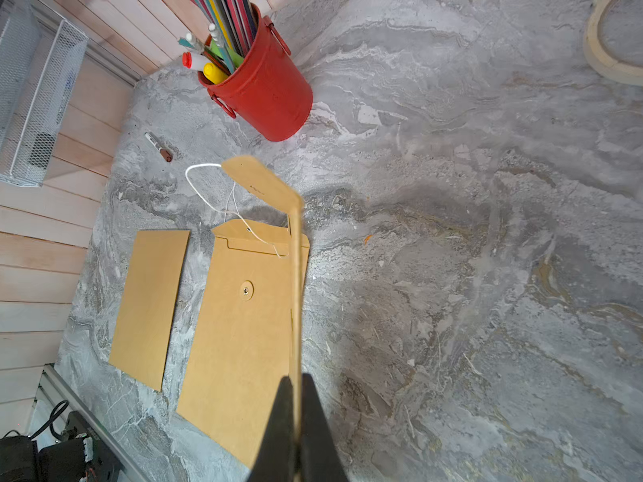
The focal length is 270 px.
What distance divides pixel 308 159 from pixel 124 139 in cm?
59.9

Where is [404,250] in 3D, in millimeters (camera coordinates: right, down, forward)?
(79, 9, 271)

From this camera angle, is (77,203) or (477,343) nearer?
(477,343)

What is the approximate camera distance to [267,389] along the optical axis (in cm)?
30.7

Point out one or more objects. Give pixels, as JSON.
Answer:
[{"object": "loose string", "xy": [211, 206]}]

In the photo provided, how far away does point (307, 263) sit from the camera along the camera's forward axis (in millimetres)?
319

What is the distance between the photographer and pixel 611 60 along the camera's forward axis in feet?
0.76

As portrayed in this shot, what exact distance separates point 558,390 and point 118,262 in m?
0.69

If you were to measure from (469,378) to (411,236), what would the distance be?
0.391 feet

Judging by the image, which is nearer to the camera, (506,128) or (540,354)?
(540,354)

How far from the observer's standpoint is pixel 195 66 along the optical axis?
11.38 inches

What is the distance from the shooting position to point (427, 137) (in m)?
0.28

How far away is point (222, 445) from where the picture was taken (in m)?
0.32

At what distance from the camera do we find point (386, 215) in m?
0.29

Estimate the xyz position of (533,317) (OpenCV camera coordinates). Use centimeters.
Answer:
(15.8, 5.3, 21.9)

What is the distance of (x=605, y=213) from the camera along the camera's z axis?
0.21m

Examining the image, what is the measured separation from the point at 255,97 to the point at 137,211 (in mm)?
411

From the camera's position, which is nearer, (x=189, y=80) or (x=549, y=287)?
(x=549, y=287)
